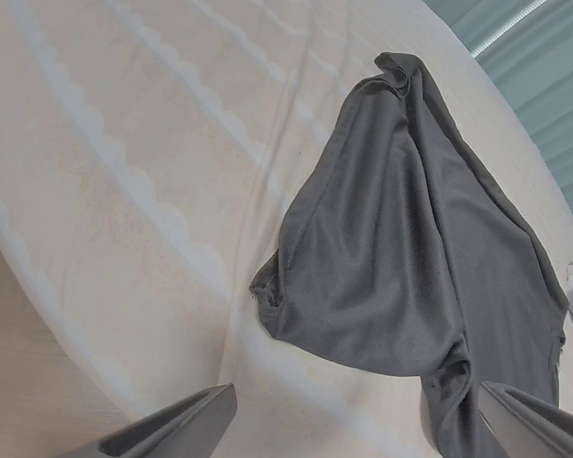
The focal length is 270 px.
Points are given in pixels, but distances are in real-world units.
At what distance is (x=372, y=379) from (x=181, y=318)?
11.8cm

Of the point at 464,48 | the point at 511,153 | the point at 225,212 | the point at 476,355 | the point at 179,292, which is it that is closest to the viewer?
the point at 179,292

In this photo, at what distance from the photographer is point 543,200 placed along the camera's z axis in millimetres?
529

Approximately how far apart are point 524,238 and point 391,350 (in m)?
0.319

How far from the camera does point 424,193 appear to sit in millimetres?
216

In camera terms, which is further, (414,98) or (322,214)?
(414,98)

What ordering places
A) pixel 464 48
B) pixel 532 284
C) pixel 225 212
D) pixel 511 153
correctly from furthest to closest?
pixel 464 48 > pixel 511 153 > pixel 532 284 > pixel 225 212

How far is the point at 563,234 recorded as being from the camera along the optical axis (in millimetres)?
527

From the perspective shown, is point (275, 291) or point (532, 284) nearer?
point (275, 291)

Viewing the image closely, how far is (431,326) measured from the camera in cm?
16.1

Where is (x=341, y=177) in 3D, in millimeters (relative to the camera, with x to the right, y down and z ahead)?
(40, -40, 198)

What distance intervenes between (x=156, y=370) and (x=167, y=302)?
0.109ft

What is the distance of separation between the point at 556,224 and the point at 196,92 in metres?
0.908

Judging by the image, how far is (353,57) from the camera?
0.973 feet

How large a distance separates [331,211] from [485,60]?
1.614 meters

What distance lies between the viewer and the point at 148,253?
134 millimetres

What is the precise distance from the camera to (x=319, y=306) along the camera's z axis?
0.481 ft

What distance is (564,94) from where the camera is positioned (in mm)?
819

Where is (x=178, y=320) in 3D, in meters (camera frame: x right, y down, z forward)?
(-0.055, 0.043, 0.127)

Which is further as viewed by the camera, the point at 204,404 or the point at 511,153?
the point at 511,153

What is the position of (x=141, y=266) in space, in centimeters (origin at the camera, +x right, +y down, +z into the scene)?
(-7.4, 1.7, 13.0)

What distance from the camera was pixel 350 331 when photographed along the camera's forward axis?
14.7 centimetres

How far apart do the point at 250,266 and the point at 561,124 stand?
1.760m
